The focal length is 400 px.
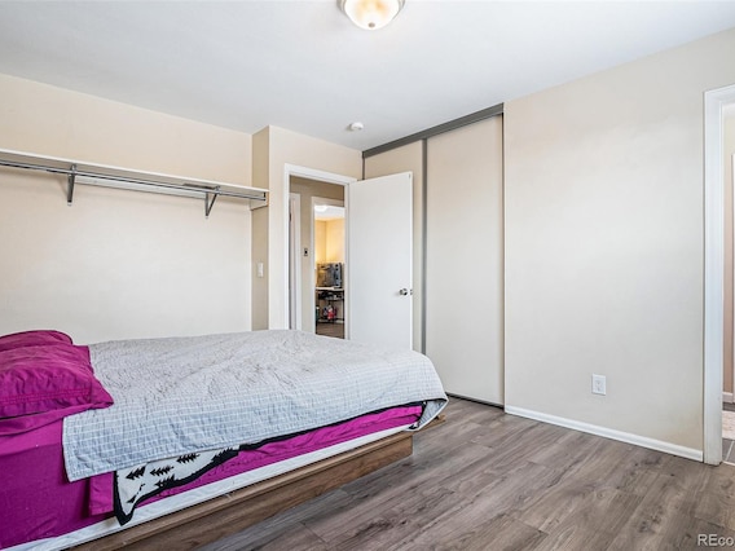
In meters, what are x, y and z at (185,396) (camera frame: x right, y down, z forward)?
(-0.69, 0.46, 1.52)

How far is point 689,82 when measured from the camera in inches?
94.0

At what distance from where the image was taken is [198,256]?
360 centimetres

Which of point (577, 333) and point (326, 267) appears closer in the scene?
point (577, 333)

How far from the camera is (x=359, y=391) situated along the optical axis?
193 cm

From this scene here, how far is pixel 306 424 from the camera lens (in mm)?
1726

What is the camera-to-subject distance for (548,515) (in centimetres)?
181

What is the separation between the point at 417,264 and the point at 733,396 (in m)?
2.93

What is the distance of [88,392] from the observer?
134 cm

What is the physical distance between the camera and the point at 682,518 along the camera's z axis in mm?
1783

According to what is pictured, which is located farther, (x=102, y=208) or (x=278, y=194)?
(x=278, y=194)

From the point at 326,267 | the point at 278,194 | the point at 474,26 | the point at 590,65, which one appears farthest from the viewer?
the point at 326,267

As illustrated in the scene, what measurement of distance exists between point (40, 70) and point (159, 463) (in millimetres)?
2805

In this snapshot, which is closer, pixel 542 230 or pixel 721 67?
pixel 721 67

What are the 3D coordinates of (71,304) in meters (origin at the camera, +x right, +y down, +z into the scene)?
(-2.18, 0.21, 2.94)

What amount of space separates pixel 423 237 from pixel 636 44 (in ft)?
6.87

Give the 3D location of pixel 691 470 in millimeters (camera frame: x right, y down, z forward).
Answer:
(1802, 1084, 2223)

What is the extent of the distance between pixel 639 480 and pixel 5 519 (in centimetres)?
270

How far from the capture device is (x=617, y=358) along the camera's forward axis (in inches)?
105

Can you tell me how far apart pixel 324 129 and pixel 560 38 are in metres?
2.14

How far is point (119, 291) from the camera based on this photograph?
3.16 metres

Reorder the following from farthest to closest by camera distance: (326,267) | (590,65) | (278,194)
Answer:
(326,267) → (278,194) → (590,65)

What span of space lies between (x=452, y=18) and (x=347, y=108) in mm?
1327
